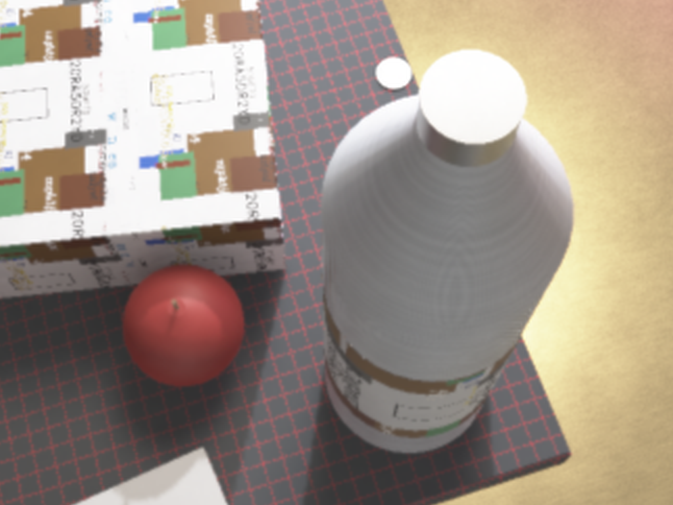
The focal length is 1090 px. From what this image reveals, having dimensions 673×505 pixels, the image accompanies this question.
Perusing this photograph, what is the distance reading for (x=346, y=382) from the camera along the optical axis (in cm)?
51.1

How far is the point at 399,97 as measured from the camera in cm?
66.3

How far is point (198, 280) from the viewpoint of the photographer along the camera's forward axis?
564 millimetres

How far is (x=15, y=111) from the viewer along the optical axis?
1.880 feet

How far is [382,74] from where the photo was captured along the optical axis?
667 mm
